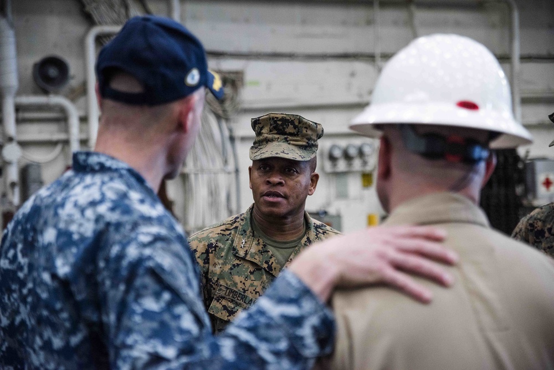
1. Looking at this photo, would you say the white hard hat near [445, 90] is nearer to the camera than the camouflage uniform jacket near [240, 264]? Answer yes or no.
Yes
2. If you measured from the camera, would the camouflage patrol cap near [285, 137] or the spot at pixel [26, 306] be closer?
The spot at pixel [26, 306]
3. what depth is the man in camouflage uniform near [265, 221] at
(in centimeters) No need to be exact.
214 cm
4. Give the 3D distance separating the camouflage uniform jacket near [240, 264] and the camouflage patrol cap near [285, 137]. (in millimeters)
374 mm
